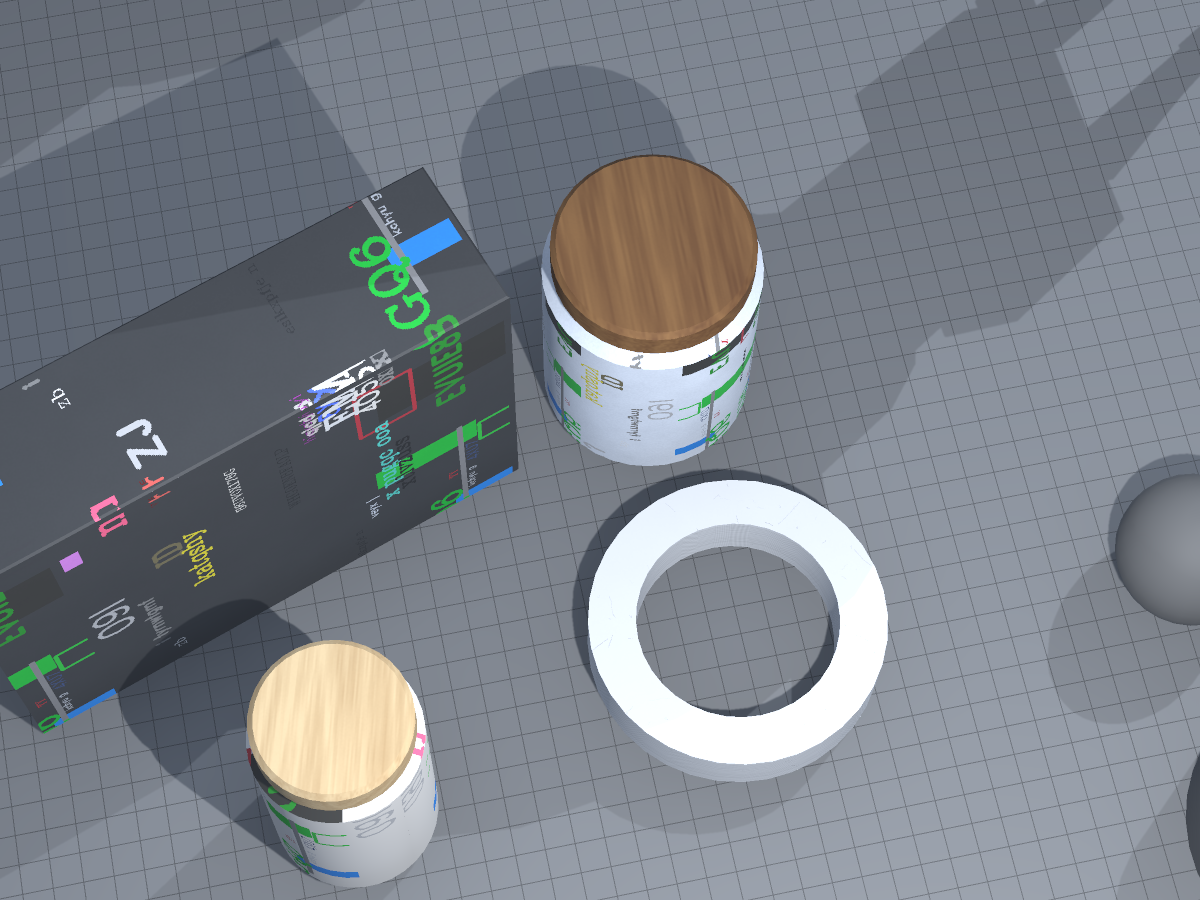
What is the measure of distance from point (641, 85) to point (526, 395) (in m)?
0.148

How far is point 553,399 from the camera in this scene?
3.350 ft

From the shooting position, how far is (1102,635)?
1004 millimetres

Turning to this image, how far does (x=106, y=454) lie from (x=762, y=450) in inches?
11.09

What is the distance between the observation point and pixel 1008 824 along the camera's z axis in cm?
97.5

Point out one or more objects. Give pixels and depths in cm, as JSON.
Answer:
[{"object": "jar", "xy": [343, 762], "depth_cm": 86.1}]

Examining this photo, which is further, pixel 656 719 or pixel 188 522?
pixel 656 719

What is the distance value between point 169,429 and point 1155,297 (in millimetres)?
416

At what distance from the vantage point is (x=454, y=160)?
1081 millimetres

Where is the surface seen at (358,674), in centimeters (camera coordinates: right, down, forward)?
(-8.0, 7.4, 87.2)

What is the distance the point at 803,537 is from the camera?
3.257ft

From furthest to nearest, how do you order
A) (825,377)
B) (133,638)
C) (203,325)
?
1. (825,377)
2. (133,638)
3. (203,325)

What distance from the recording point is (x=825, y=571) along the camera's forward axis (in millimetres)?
988

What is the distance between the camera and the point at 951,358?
3.440 feet

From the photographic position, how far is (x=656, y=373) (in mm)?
943

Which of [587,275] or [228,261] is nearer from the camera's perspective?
[587,275]

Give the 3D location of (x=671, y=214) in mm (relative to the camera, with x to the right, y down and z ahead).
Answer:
(26, -84, 941)

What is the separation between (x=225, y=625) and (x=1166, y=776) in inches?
14.06
